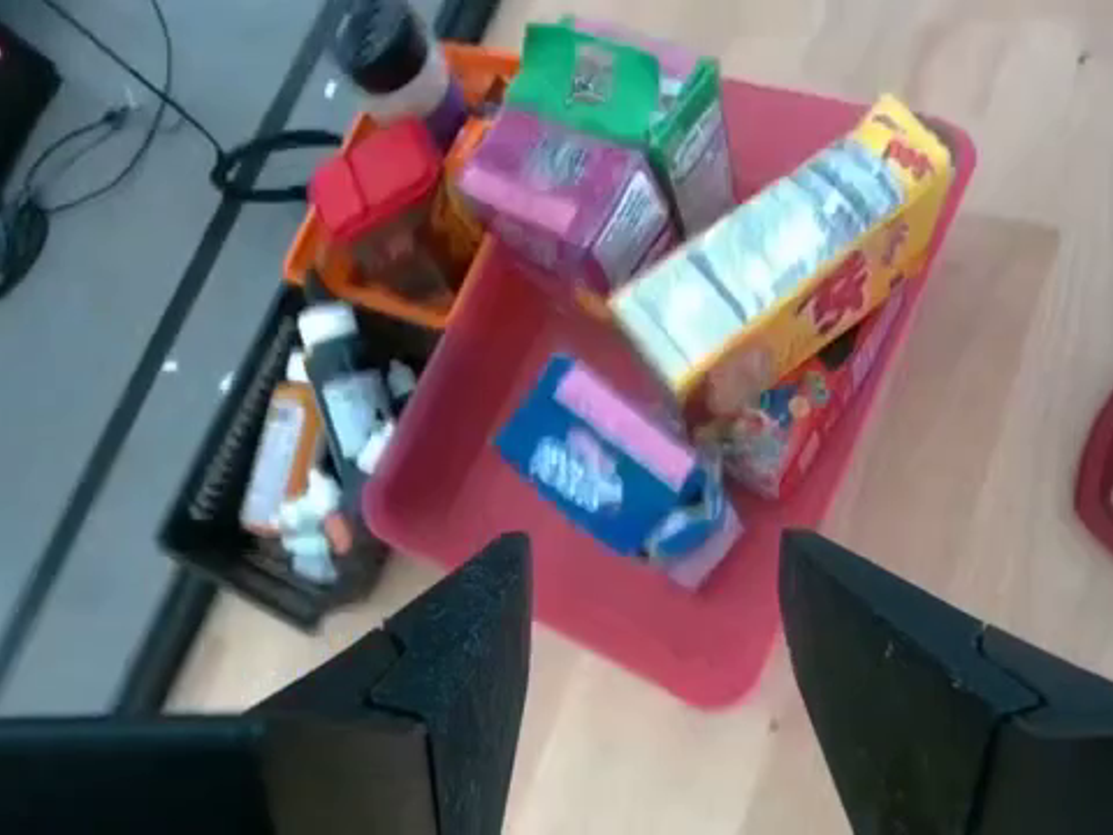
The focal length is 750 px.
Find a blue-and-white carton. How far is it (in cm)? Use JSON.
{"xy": [606, 465], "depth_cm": 24.9}
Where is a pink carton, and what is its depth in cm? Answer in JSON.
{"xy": [557, 189], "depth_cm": 28.1}
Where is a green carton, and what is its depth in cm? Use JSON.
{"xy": [624, 84], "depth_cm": 28.6}
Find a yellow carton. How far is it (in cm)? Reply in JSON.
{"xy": [796, 244], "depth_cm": 24.7}
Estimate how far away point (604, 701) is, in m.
0.347
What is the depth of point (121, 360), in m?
1.629
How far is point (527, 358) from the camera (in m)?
0.399
